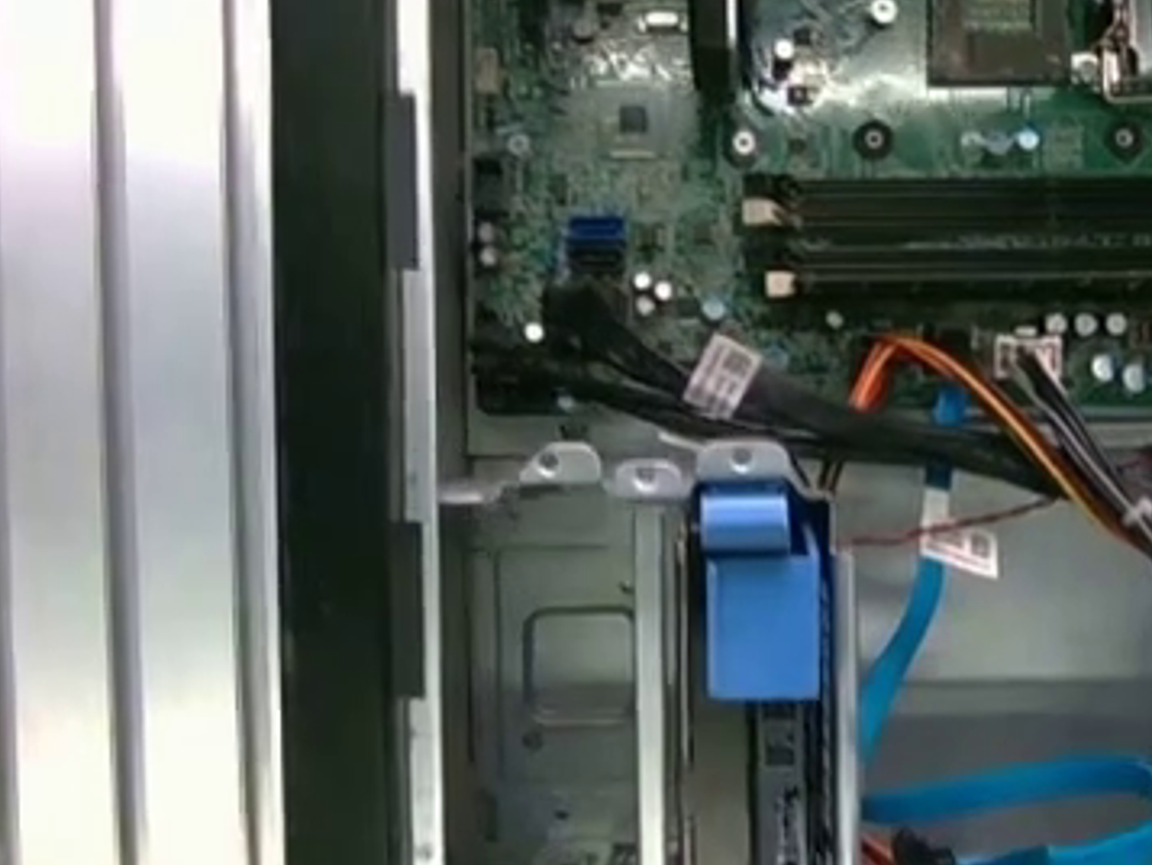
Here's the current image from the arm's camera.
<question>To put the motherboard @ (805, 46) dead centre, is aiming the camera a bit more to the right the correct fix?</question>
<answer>Yes.</answer>
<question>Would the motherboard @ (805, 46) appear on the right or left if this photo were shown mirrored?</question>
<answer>Left.</answer>
